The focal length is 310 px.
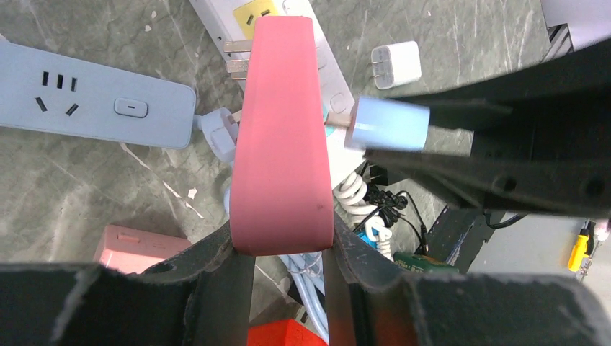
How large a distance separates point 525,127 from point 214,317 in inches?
7.53

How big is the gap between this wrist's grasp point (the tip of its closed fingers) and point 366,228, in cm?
17.9

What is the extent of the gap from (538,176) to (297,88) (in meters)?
0.119

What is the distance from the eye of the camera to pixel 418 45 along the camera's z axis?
360 millimetres

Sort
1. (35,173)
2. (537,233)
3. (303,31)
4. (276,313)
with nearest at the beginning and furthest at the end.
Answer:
(303,31)
(35,173)
(276,313)
(537,233)

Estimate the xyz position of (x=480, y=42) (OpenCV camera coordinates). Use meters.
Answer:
(0.244, -0.183, 0.426)

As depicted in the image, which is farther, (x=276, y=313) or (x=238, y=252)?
(x=276, y=313)

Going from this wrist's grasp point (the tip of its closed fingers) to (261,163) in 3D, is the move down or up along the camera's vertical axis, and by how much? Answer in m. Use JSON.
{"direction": "up", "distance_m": 0.021}

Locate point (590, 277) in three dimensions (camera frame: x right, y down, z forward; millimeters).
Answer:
(717, 256, 773)

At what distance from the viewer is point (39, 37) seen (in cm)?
18.6

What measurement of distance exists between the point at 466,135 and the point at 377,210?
0.719ft

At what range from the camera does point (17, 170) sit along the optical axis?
18.7 cm

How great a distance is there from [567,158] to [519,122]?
3.6cm

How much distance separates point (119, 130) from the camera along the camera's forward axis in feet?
0.618

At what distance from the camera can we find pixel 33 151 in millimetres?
190

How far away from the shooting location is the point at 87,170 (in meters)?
0.205

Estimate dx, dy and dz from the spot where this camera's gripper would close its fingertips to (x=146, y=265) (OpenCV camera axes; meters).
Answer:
(-0.084, 0.034, 0.026)

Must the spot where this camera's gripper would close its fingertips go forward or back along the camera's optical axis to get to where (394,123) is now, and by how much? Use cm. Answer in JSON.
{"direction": "forward", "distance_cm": 2.6}

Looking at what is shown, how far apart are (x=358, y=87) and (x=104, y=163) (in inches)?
9.24

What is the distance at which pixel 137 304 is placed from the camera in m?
0.046

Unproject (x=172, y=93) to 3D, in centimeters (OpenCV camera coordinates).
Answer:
(-8.7, -5.3, 20.3)

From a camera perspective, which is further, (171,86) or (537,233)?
(537,233)

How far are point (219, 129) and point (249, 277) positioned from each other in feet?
0.353

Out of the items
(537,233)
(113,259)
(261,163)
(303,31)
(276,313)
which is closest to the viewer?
(261,163)

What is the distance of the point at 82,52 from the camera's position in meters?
0.197

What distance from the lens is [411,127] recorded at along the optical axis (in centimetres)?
17.5

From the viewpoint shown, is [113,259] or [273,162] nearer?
[273,162]
